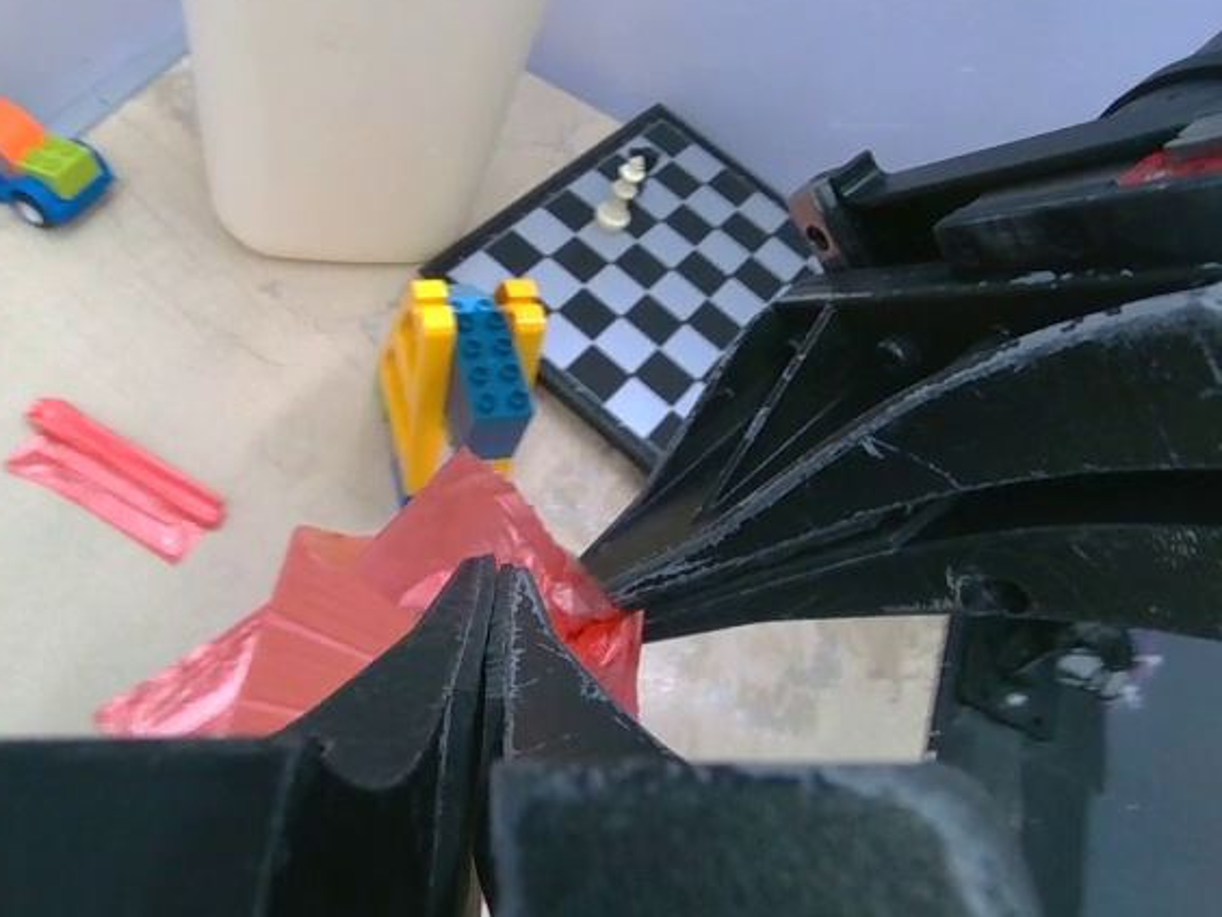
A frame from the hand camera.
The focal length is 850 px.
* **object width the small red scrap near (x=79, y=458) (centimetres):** 4
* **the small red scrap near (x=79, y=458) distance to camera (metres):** 0.48
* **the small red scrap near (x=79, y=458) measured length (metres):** 0.11
